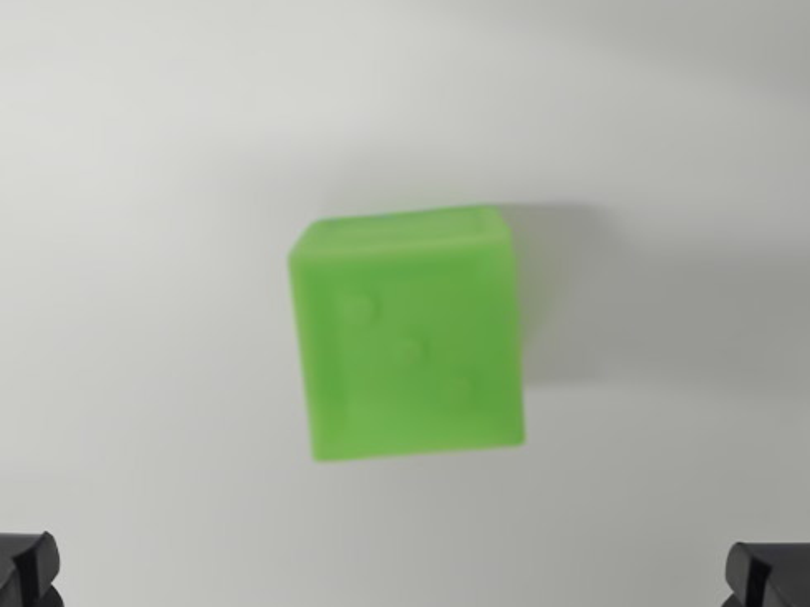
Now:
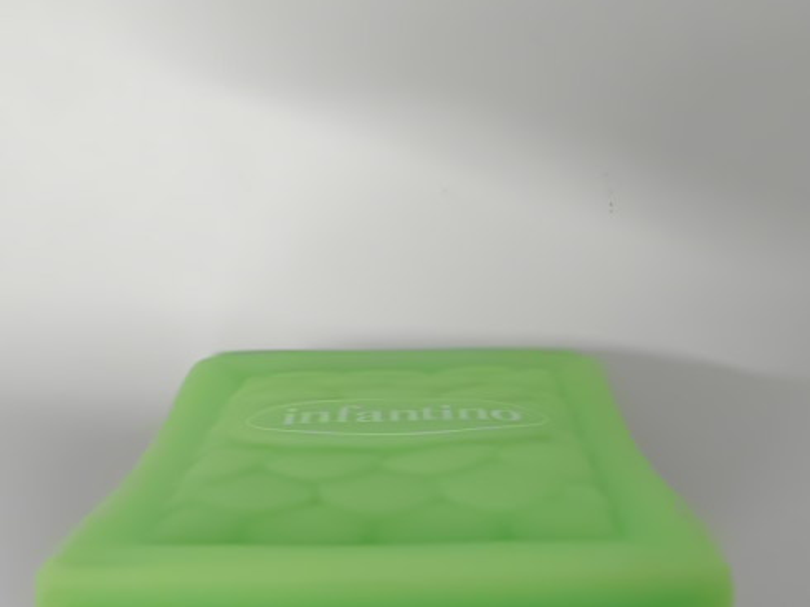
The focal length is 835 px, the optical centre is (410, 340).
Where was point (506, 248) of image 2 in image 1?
[447, 153]
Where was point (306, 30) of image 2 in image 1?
[350, 62]
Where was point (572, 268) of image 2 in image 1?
[478, 160]
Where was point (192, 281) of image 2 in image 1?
[306, 181]
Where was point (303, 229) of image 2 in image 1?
[354, 152]
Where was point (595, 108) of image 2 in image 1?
[480, 85]
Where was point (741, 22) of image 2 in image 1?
[539, 42]
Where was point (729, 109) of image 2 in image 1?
[540, 80]
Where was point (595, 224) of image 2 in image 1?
[487, 138]
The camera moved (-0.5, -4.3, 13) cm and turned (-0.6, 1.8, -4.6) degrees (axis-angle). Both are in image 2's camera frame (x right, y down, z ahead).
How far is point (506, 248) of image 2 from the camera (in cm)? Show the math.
Same point in image 1: (447, 153)
Lens distortion: small
With the camera's turn undone = (447, 153) rotated by (0.6, -1.8, 4.6) degrees = (436, 147)
Disparity in y = 147 − 248 = -101 px
Pixels from centre = 147 − 340 = -193 px
Depth = (focal length × move down − pixels from centre × move ahead) / disparity = (835 × (-4.3) − (-193) × 13) / (-101) = (-3590.5 − (-2509)) / (-101) = -1081.5 / (-101) = 10.7 cm
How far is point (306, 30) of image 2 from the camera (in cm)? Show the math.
Same point in image 1: (350, 62)
Lens distortion: small
With the camera's turn undone = (350, 62) rotated by (0.6, -1.8, 4.6) degrees = (346, 47)
Disparity in x = 346 − 306 = 40 px
Pixels from centre = 346 − 410 = -64 px
Depth = (focal length × move right − pixels from centre × move ahead) / disparity = (835 × (-0.5) − (-64) × 13) / 40 = (-417.5 − (-832)) / 40 = 414.5 / 40 = 10.4 cm
